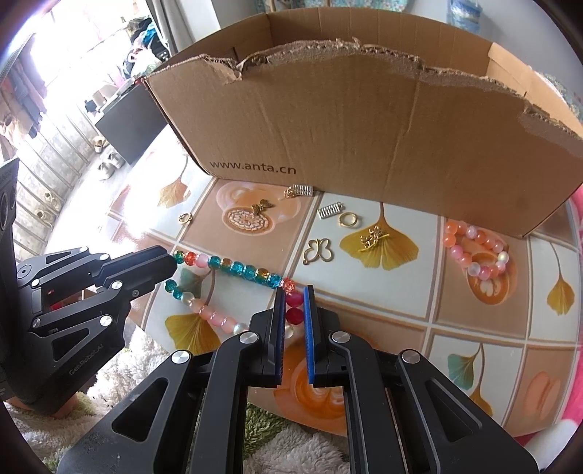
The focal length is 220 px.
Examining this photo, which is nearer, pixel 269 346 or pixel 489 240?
pixel 269 346

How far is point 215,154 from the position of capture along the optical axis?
0.155 metres

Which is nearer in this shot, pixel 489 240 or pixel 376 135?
pixel 376 135

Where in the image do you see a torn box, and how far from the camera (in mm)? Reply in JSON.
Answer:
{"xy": [364, 120], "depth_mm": 95}

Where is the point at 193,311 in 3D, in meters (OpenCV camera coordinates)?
(-0.073, 0.047, 0.140)

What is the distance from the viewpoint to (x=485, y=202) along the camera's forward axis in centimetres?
10.7

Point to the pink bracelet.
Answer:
(477, 252)

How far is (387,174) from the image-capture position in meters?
0.125

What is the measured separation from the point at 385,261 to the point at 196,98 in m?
0.156

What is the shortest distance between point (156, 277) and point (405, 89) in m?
0.170

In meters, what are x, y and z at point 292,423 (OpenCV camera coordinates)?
(-0.003, 0.108, 0.104)

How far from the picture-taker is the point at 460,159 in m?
0.090

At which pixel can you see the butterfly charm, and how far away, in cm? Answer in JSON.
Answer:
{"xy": [319, 252], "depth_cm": 14.6}

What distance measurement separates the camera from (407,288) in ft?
0.418

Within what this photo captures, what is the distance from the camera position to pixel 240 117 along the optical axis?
11.5 centimetres

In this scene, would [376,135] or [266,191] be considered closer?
[376,135]

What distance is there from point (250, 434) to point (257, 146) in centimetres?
18.5

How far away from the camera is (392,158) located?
113mm

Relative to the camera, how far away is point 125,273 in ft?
0.351

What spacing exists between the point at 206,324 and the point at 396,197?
0.508ft
